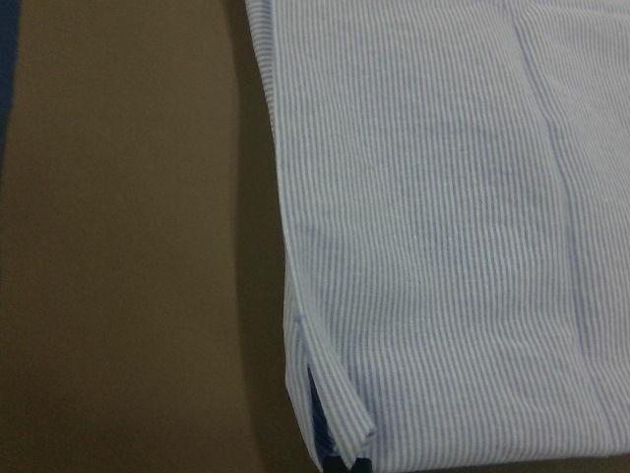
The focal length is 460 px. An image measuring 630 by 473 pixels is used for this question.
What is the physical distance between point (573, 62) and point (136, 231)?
9.22 inches

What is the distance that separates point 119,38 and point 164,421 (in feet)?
0.522

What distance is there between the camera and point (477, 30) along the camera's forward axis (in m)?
0.229

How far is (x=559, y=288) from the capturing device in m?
0.198

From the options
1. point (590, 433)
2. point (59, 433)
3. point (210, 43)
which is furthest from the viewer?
point (210, 43)

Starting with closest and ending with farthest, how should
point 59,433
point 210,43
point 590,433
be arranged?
point 59,433 → point 590,433 → point 210,43

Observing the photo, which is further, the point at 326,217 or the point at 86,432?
the point at 326,217

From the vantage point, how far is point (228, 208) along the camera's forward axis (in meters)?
0.186

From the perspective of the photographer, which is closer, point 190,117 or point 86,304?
point 86,304

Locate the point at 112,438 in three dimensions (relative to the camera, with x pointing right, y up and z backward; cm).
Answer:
(-7.0, -6.8, -15.7)

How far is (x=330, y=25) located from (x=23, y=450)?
0.693ft

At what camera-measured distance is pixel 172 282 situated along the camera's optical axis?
0.571ft

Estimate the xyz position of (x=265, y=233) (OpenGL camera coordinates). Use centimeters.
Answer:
(-2.1, 0.3, -18.7)

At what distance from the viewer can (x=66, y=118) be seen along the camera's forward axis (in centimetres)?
18.4

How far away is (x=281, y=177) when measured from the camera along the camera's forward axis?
0.189 meters

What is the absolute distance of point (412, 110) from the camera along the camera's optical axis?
21.0cm

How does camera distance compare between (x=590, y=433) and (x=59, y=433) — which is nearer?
(x=59, y=433)

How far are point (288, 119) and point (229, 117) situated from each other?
26 millimetres

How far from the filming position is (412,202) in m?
0.199

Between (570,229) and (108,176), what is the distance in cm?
19.7

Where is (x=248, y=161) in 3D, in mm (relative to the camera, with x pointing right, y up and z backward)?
(-28, 33, -195)

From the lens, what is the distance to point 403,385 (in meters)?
0.170

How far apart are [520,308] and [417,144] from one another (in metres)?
0.083
